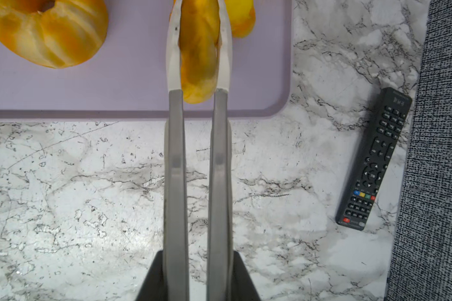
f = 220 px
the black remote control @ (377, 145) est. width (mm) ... 43
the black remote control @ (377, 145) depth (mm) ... 277
